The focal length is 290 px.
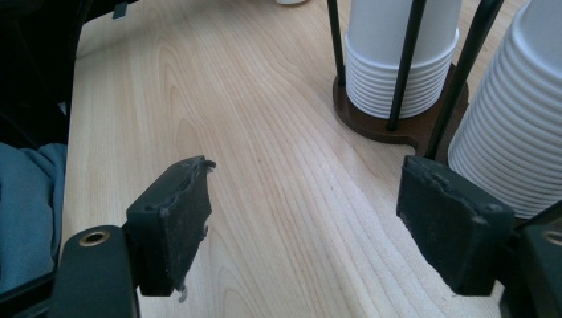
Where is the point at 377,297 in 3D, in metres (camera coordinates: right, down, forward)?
(0.057, 0.082, 0.170)

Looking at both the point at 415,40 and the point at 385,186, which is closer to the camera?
the point at 415,40

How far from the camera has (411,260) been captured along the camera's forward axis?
17.7 cm

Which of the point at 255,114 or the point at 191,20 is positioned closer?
the point at 255,114

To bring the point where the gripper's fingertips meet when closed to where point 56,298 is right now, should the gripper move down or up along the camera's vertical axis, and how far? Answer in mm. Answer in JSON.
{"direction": "down", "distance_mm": 18}

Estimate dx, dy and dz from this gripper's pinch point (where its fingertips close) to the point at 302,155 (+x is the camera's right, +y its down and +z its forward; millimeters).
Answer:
(10, -9, 124)

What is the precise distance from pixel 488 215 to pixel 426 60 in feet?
0.480

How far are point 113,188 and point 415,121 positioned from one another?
26.3 cm

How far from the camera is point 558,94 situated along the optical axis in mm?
106

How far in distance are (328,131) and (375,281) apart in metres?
0.122

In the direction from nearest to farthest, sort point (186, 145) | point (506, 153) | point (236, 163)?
1. point (506, 153)
2. point (236, 163)
3. point (186, 145)

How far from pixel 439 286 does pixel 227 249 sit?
136 millimetres

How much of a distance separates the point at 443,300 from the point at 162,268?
0.163m

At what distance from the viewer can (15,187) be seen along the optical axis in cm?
25.5

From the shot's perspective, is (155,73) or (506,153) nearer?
(506,153)

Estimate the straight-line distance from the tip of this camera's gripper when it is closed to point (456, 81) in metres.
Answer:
0.096

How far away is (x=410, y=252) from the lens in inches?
7.08

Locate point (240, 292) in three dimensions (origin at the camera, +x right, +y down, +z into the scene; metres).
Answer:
(-0.026, 0.087, 0.187)

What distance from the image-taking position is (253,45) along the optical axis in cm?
33.8

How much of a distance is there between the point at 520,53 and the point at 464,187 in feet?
0.266

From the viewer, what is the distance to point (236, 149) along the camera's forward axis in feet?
0.838

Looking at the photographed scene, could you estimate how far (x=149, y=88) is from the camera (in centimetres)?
33.4

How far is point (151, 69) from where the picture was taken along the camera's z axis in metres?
0.354

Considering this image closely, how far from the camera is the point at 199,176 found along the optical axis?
9.0cm

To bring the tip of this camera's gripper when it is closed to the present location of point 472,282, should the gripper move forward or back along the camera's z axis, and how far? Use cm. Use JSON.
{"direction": "back", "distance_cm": 4.4}

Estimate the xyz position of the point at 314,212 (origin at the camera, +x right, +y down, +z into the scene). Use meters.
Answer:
(0.025, 0.039, 0.207)

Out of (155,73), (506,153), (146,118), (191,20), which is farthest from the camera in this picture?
(191,20)
